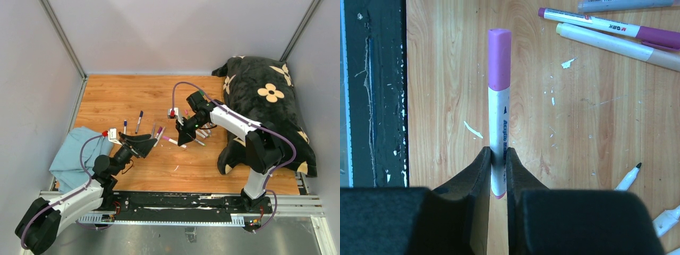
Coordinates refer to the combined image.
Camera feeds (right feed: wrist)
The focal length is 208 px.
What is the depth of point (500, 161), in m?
0.139
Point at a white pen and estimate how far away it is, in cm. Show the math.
Position in the image: (500, 128)
Edges: (488, 113), (509, 113)
Apparent size = 509 - 488 = 21 px
Actual size ≈ 1.2 cm
Distance = focal length · actual size / apparent size = 208 · 1.2 / 21 = 11.9 cm
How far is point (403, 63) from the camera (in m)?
0.302
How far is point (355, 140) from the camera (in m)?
0.343
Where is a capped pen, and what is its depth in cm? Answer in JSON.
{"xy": [500, 106], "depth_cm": 11.8}
